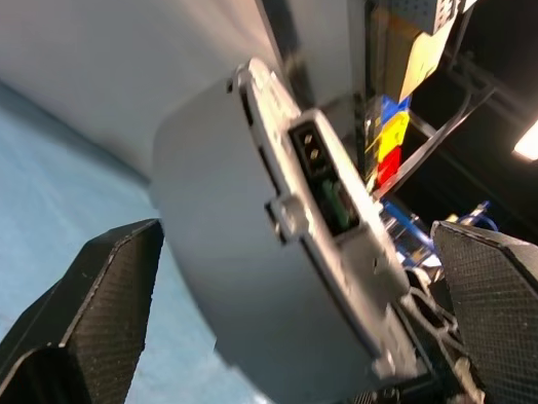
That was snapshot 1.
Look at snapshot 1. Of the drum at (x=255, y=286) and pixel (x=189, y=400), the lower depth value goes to the drum at (x=255, y=286).
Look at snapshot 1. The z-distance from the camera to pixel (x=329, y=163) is 10 cm.
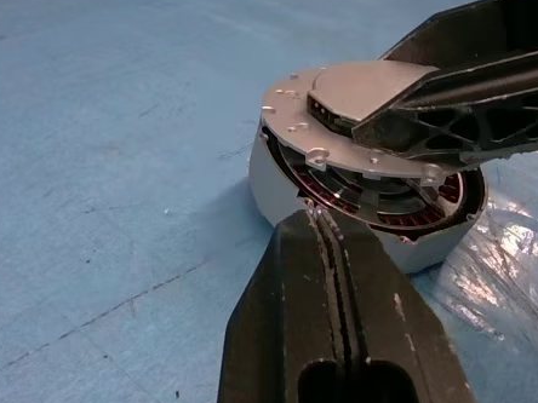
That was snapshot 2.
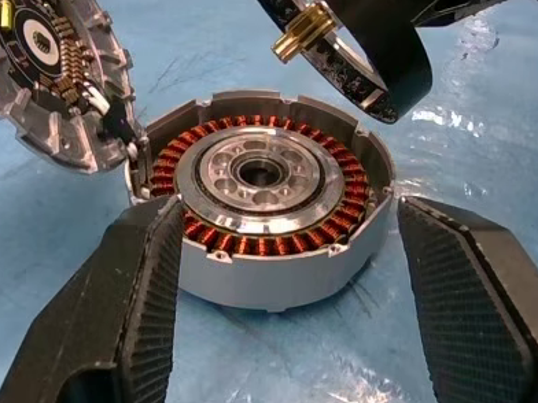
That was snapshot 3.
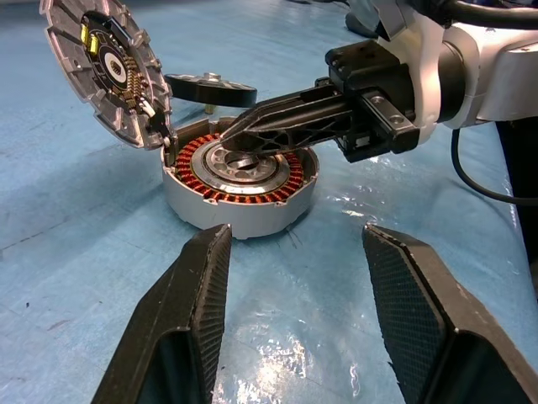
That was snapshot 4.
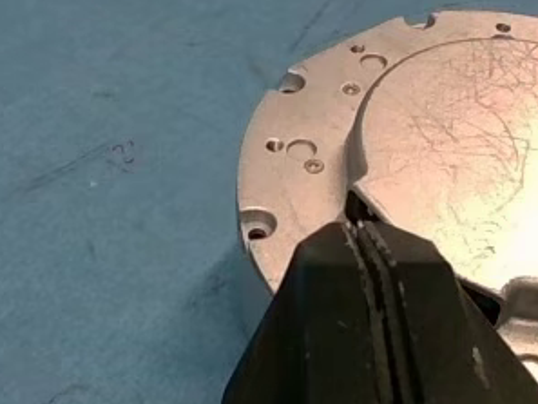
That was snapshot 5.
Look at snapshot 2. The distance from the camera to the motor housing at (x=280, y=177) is 16 cm.
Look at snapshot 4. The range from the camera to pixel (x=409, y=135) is 15 cm.
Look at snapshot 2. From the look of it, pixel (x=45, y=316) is 15 cm from the camera.
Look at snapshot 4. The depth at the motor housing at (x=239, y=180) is 19 cm.
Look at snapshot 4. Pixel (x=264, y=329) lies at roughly 15 cm from the camera.
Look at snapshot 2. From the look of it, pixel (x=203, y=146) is 24 cm from the camera.
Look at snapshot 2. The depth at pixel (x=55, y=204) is 20 cm.
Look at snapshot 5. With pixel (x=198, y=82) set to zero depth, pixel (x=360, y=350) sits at -13 cm.
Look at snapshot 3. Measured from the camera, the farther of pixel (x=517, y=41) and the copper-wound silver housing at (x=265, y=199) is pixel (x=517, y=41).
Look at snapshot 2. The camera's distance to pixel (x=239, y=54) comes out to 33 cm.
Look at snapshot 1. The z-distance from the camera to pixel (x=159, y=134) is 10 cm.
